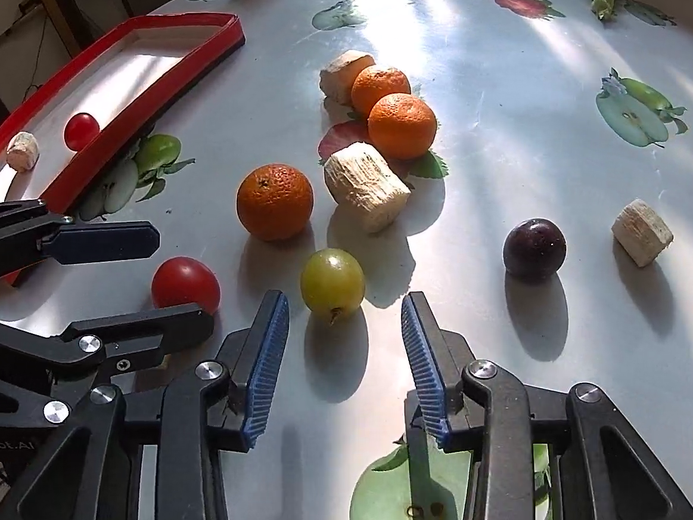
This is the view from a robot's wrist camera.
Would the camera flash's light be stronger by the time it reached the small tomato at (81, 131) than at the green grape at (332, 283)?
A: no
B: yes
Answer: A
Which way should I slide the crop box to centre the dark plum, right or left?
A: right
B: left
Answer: A
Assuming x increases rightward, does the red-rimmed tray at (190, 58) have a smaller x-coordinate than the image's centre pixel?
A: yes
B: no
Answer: A
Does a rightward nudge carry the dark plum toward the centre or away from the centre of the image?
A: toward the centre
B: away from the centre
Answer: B
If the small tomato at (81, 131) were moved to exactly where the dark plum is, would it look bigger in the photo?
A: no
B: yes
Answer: B
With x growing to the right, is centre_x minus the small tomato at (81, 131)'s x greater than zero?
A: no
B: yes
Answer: B
